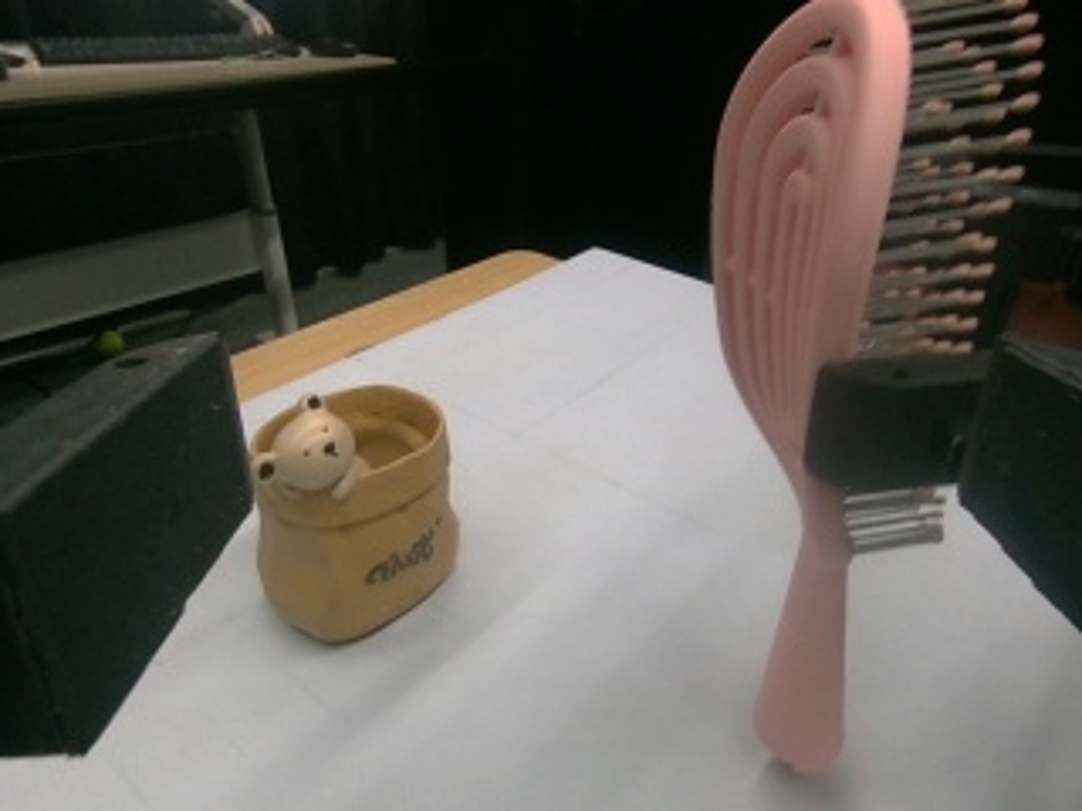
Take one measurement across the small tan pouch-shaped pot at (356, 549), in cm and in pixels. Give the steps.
Real size ~ 7.2 cm
Edge pixels: (260, 525), (448, 502)
Size in the image = sqrt((448 - 260)**2 + (525 - 502)**2) = 189 px
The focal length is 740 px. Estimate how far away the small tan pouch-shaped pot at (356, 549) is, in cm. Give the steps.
Depth = focal length * real size / size in the image = 740 * 7.2 / 189 = 28.2 cm
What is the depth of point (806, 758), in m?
0.233
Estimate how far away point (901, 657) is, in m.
0.300
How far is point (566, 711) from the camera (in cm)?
27.5
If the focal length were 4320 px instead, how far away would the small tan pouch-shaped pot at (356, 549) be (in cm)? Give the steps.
Depth = focal length * real size / size in the image = 4320 * 7.2 / 189 = 164.6 cm
